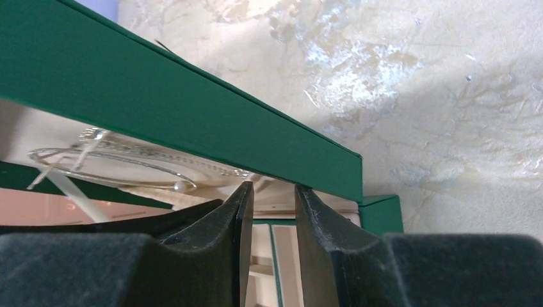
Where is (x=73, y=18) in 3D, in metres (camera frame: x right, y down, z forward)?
(-0.049, -0.034, 0.066)

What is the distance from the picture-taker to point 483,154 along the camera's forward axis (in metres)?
0.167

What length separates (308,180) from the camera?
0.126 meters

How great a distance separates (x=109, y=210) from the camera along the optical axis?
0.277 meters

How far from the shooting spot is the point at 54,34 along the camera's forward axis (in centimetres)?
6.3

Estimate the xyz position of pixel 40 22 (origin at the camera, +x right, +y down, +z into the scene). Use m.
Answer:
(-0.053, -0.030, 0.061)

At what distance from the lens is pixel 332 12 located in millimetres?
238

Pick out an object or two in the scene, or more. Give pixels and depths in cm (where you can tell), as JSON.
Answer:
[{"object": "thin silver wire hoop", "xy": [121, 163]}, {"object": "green lid", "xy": [160, 96], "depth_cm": 8.0}]

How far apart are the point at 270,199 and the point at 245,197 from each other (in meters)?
0.088

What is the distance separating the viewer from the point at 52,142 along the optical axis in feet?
0.505

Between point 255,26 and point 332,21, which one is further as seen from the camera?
point 255,26

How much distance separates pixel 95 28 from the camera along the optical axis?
69 millimetres

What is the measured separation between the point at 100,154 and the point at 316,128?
16.7 cm

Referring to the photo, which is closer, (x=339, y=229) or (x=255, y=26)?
(x=339, y=229)

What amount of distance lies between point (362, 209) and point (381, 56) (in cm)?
12.1

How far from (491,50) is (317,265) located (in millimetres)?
177

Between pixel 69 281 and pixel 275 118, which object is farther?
pixel 275 118

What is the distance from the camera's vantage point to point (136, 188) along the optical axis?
0.857 ft
